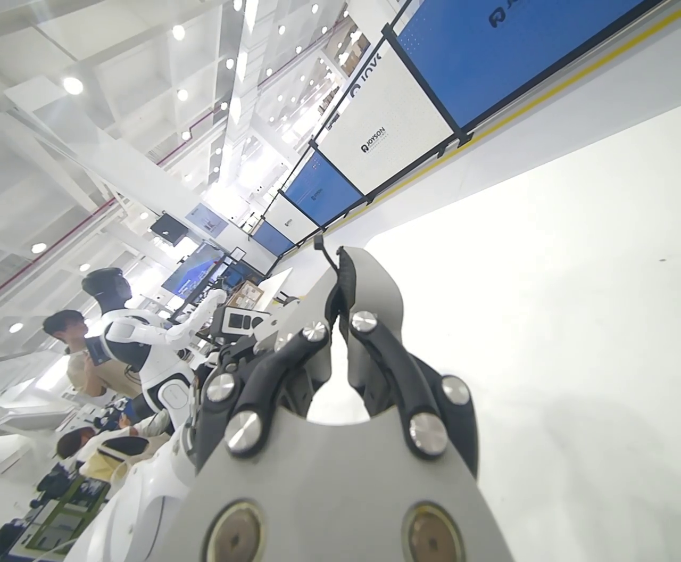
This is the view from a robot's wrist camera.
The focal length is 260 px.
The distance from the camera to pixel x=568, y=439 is 18.4 centimeters.
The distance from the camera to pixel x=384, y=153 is 259.1 centimeters.
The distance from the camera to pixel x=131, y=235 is 603.1 centimeters.
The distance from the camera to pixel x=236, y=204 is 671.2 centimeters.
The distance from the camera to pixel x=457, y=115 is 204.0 centimeters.
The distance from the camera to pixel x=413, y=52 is 183.6 centimeters.
